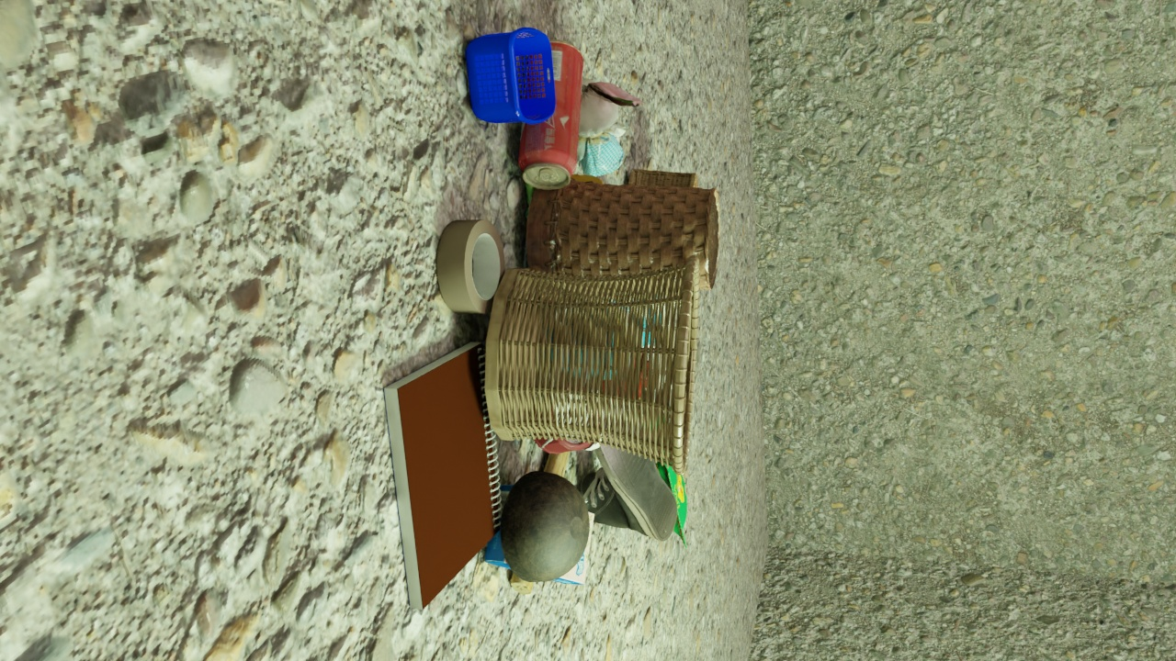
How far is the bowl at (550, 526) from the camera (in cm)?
92.4
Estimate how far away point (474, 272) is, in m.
0.82
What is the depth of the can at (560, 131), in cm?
97.7
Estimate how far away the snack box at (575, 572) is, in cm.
97.6
